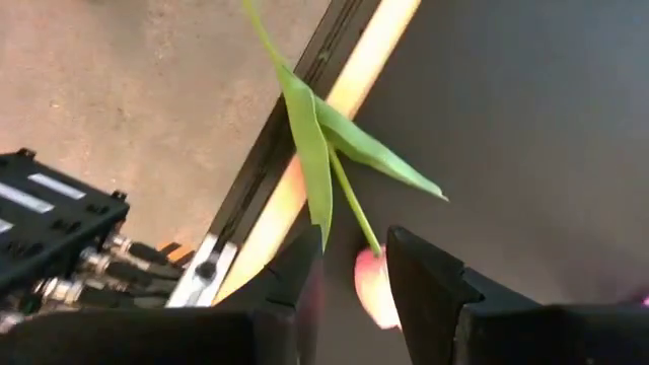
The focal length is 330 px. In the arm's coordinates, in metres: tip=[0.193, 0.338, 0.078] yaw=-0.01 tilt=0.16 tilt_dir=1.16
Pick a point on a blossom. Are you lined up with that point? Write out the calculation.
Blossom: at (374, 289)
Going straight down, the gripper lands at: (341, 188)
Error right in the image ~ 0.016 m
Error up in the image ~ -0.050 m
Image right, in the arm's axes = (cos(yaw), sin(yaw)) = (cos(-0.01), sin(-0.01)) = (1.000, -0.010)
Image up, in the arm's axes = (-sin(yaw), cos(yaw)) = (0.010, 1.000)
Move = error right * image right + error up * image up = 0.016 * (1.000, -0.010) + (-0.050) * (0.010, 1.000) = (0.015, -0.050) m
Target = tip + move = (0.193, 0.338) + (0.015, -0.050) = (0.208, 0.288) m
Length of the move = sqrt(0.015**2 + (-0.050)**2) = 0.052 m
Lined up (within 0.02 m)? 0.052 >= 0.02, so no
